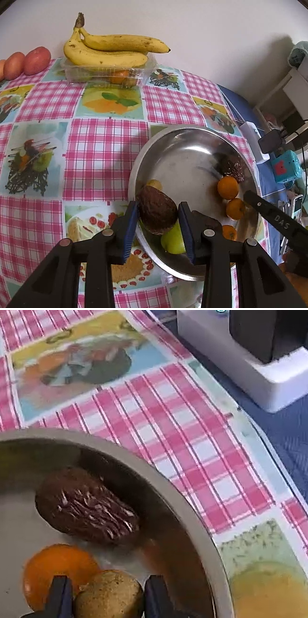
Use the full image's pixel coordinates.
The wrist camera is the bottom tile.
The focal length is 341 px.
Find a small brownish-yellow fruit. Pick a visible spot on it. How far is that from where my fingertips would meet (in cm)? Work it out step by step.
Where the fingertips would meet: at (107, 592), depth ~ 12.9 cm
Small brownish-yellow fruit: at (109, 603), depth ~ 10.7 cm
Forward = object depth - fingertip depth = 10.7 - 12.9 = -2.2 cm
Right of the fingertips ~ 0.1 cm
Down from the fingertips ~ -0.2 cm
Distance = sqrt(forward**2 + right**2 + down**2) = sqrt((-2.2)**2 + 0.1**2 + (-0.2)**2) = 2.2 cm
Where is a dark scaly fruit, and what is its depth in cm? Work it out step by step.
Location: (87, 514)
Opposite edges: (71, 536), (109, 489)
Size in the image = sqrt((109 - 71)**2 + (536 - 489)**2) = 60 px
Actual size ~ 3.0 cm
Distance from the camera = focal length * actual size / size in the image = 341 * 3.0 / 60 = 17.1 cm
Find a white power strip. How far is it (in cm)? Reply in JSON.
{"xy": [245, 356], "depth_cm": 19.9}
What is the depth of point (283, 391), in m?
0.194
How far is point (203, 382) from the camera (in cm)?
21.5
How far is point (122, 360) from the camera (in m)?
0.246
